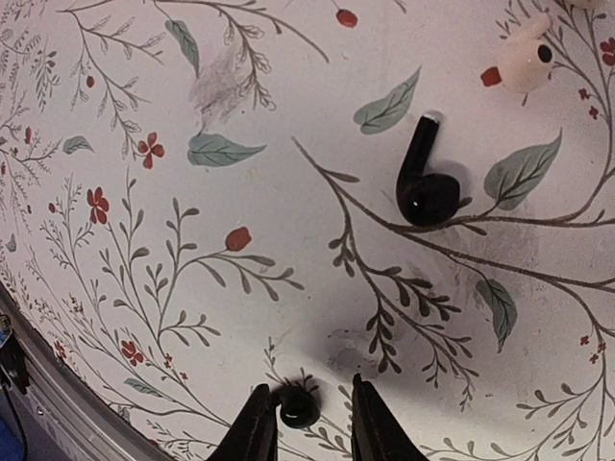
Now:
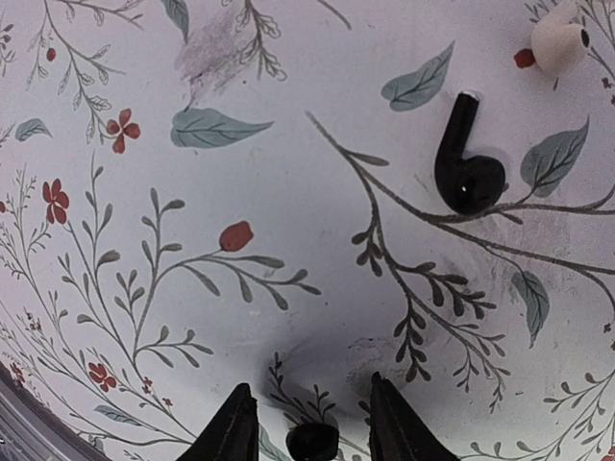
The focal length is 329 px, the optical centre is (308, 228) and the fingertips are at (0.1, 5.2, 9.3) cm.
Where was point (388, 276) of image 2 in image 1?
[360, 277]
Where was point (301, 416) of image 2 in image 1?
[290, 394]
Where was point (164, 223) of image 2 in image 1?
[183, 226]
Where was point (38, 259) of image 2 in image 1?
[83, 253]
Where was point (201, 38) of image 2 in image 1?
[209, 74]
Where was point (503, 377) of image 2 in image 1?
[471, 378]
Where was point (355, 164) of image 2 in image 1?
[330, 181]
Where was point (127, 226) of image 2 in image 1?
[155, 228]
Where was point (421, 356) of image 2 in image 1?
[391, 350]
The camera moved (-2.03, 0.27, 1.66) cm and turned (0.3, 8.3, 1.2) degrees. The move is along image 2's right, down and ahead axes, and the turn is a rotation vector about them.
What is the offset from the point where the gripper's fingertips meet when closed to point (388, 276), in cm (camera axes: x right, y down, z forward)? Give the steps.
Same point in image 1: (360, 277)
Lens distortion: small
Without the rotation = (360, 277) rotated by (-0.3, -8.3, -1.2) degrees = (313, 278)
Shift in x = 313 − 388 = -75 px
Pixels from centre = 313 − 308 = 5 px
Depth = (focal length × move right − pixels from centre × move ahead) ÷ shift = (329 × (-2.03) − 5 × 1.66) ÷ (-75) = (-667.87 − 8.3) ÷ (-75) = -676.17 ÷ (-75) = 9.0 cm
Right of the camera = (x − centre x) × depth ÷ focal length = (388 − 308) × 9.0 ÷ 329 = 2.2 cm
Down from the camera = (y − centre y) × depth ÷ focal length = (276 − 228) × 9.0 ÷ 329 = 1.3 cm
From the fingertips = (right, down, depth) − fingertips = (2.2, 1.3, 9.0) − (0.1, 5.2, 9.3) = (2.1, -3.9, -0.3) cm
If I closed now, would that point be between the fingertips? no
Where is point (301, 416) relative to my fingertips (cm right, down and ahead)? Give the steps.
Same point in image 1: (290, 394)
Lens distortion: significant, but it mostly cancels in the depth
Without the rotation = (290, 394) rotated by (-0.3, -8.3, -1.2) degrees = (245, 400)
Shift in x = 245 − 301 = -56 px
Pixels from centre = 245 − 308 = -63 px
Depth = (focal length × move right − pixels from centre × move ahead) ÷ shift = (329 × (-2.03) − (-63) × 1.66) ÷ (-56) = (-667.87 − (-104.58)) ÷ (-56) = -563.29 ÷ (-56) = 10.1 cm
Right of the camera ≈ -0.3 cm
Down from the camera ≈ 6.5 cm
From the fingertips = (right, down, depth) − fingertips = (-0.3, 6.5, 10.1) − (0.1, 5.2, 9.3) = (-0.4, 1.3, 0.8) cm
If I closed now, would that point be between the fingertips? maybe
